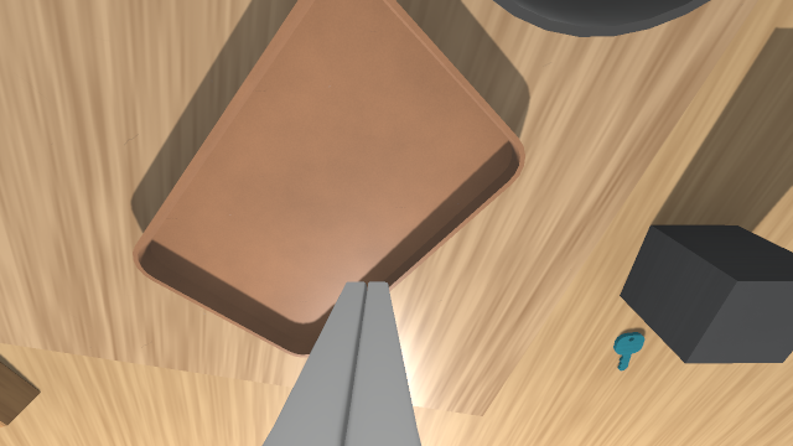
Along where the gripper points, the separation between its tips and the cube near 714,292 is 4.5 cm.
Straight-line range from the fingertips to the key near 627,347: 24.3 cm.
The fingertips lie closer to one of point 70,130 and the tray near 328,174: the tray near 328,174.
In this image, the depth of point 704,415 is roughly 29.9 cm.
